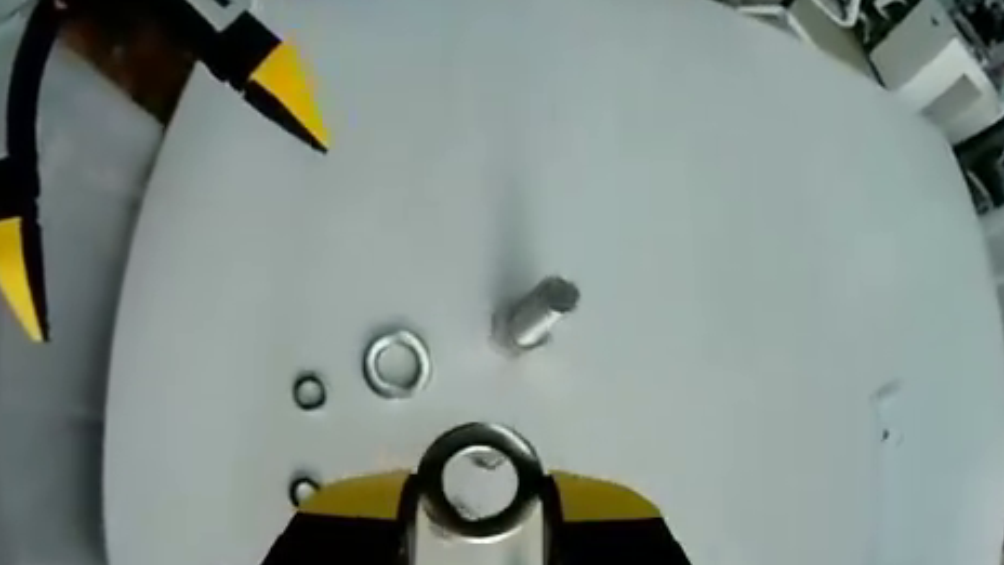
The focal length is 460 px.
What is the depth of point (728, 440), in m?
0.240
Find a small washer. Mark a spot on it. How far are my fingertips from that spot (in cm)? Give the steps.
Where the fingertips would meet: pixel (476, 485), depth ~ 12.5 cm
Small washer: pixel (397, 340), depth ~ 23.4 cm
Forward = object depth - fingertip depth = 23.4 - 12.5 = 10.9 cm
Right of the fingertips ~ -3.8 cm
Down from the fingertips ~ -2.8 cm
Distance = sqrt(forward**2 + right**2 + down**2) = sqrt(10.9**2 + (-3.8)**2 + (-2.8)**2) = 11.9 cm
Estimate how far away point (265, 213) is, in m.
0.248
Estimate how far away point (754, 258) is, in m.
0.287
